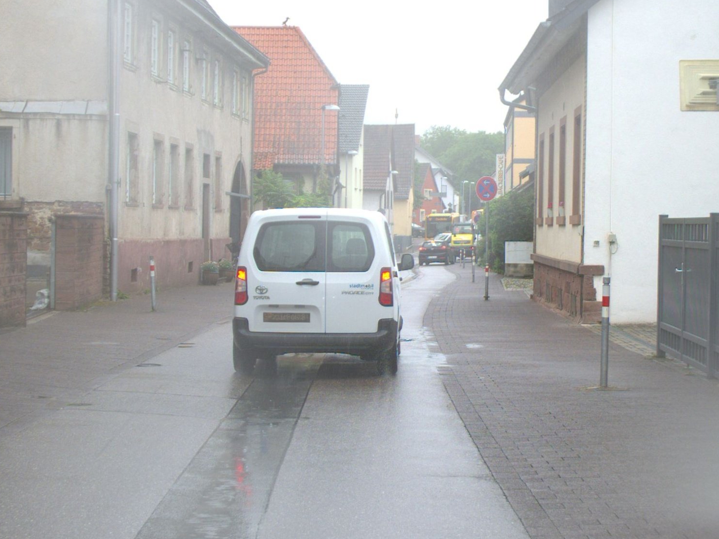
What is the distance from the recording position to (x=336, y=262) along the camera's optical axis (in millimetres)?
17123

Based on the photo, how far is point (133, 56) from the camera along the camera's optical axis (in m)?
33.1

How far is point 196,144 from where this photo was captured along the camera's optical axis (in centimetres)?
4146

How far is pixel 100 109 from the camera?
110ft

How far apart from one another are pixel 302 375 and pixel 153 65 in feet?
68.0

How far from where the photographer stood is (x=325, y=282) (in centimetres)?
1709

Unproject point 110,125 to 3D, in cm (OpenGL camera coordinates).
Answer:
(-504, 290, -3346)

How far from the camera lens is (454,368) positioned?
19.0m

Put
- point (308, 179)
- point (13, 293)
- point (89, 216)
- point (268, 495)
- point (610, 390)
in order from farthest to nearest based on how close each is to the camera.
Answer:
1. point (308, 179)
2. point (89, 216)
3. point (13, 293)
4. point (268, 495)
5. point (610, 390)

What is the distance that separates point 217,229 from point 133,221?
37.4 ft

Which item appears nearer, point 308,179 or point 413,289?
point 413,289

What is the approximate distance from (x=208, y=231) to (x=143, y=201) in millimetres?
8185

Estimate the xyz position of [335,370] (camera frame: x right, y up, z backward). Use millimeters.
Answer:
(-250, -1039, -17154)

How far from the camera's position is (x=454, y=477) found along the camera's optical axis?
1042 centimetres

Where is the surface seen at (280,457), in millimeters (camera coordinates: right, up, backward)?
(-823, -1930, -17135)

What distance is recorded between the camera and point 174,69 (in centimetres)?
3922

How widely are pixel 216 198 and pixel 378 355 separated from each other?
27544mm

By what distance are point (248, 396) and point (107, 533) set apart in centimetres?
880

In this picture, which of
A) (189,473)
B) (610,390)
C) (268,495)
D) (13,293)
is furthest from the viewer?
(13,293)

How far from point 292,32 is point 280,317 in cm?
5275

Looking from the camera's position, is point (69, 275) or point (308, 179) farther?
point (308, 179)

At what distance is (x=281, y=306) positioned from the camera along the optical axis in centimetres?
1712

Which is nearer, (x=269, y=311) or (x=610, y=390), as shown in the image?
(x=610, y=390)
